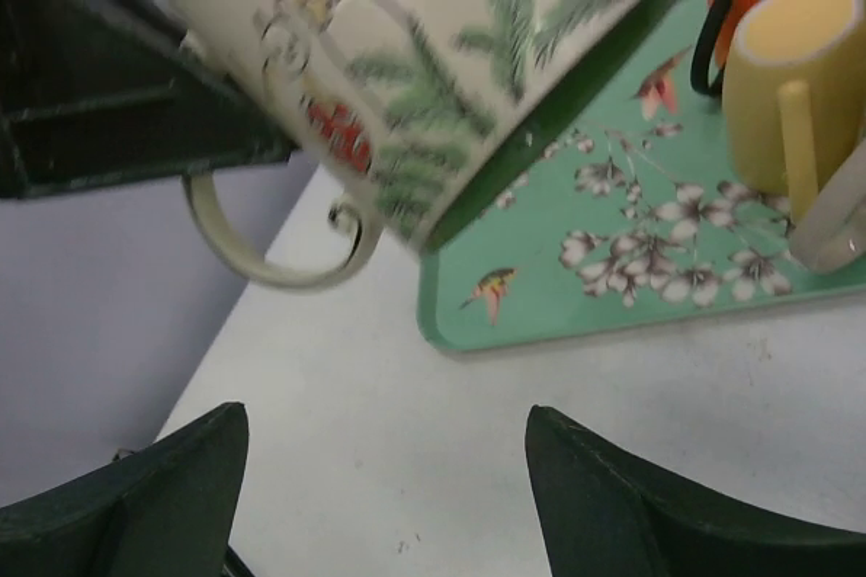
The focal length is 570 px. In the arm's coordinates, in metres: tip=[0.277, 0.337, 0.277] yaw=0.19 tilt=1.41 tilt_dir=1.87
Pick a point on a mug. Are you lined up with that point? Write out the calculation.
Mug: pixel (403, 93)
Going straight down, the gripper lands at: (647, 557)
Offset right in the image ≈ 0.035 m, after correcting for the viewing angle (in raw pixels, the point is left of the landing spot)
Offset up in the image ≈ 0.054 m
Image right, in the arm's axes = (cos(yaw), sin(yaw)) = (cos(0.19), sin(0.19)) = (0.982, 0.189)
Image up, in the arm's axes = (-sin(yaw), cos(yaw)) = (-0.189, 0.982)
Move = offset right × image right + offset up × image up = 0.035 × (0.982, 0.189) + 0.054 × (-0.189, 0.982) = (0.024, 0.060) m
Target = tip + move = (0.277, 0.337) + (0.024, 0.060) = (0.301, 0.397) m
Distance to move = √(0.024² + 0.060²) = 0.065 m
Lined up (within 0.02 m)? 0.065 ≥ 0.02, so no
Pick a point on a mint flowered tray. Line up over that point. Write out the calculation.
Mint flowered tray: pixel (631, 226)
Going straight down, the gripper lands at: (647, 557)
Offset right in the image ≈ 0.038 m, after correcting for the viewing angle (in raw pixels, the point is left of the landing spot)
Offset up in the image ≈ 0.232 m
Image right, in the arm's axes = (cos(yaw), sin(yaw)) = (cos(0.19), sin(0.19)) = (0.982, 0.189)
Image up, in the arm's axes = (-sin(yaw), cos(yaw)) = (-0.189, 0.982)
Move = offset right × image right + offset up × image up = 0.038 × (0.982, 0.189) + 0.232 × (-0.189, 0.982) = (-0.007, 0.235) m
Target = tip + move = (0.277, 0.337) + (-0.007, 0.235) = (0.270, 0.572) m
Distance to move = √((-0.007)² + 0.235²) = 0.235 m
Lined up before moving (within 0.02 m)? 0.235 ≥ 0.02, so no
